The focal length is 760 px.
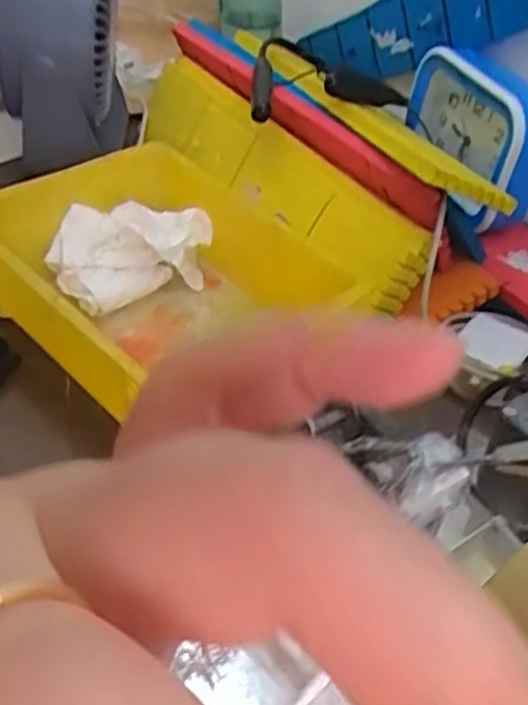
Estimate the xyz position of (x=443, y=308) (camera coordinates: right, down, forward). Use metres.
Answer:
(0.134, -0.031, 0.580)

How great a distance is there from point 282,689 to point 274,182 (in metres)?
0.41

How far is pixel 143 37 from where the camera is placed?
0.89m

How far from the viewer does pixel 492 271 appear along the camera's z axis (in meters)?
0.61

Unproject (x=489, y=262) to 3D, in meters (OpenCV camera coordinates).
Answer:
(0.181, -0.070, 0.628)

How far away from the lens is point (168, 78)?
0.74m

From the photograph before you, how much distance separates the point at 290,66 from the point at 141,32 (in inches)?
9.42

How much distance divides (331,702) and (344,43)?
0.63m

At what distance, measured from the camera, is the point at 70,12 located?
67.5 centimetres

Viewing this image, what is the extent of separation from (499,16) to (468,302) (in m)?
0.23

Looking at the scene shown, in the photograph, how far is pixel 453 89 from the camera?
662 mm

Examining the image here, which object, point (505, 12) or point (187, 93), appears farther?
point (187, 93)

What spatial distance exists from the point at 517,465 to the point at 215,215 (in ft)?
1.58

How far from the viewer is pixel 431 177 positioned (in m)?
0.52

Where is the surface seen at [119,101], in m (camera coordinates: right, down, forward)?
(-0.150, -0.255, 0.841)

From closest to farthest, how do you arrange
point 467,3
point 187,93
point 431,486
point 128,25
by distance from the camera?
1. point 431,486
2. point 467,3
3. point 187,93
4. point 128,25

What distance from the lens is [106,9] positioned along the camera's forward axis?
66.7 cm

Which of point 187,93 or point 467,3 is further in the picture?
point 187,93

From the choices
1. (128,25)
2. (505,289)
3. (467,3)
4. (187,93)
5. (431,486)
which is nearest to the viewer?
(431,486)

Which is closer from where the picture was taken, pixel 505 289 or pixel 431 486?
pixel 431 486

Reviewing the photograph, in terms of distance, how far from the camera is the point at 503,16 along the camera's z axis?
0.63 metres

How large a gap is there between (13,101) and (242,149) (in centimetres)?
25.9

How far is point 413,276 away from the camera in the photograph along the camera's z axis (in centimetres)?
55.4
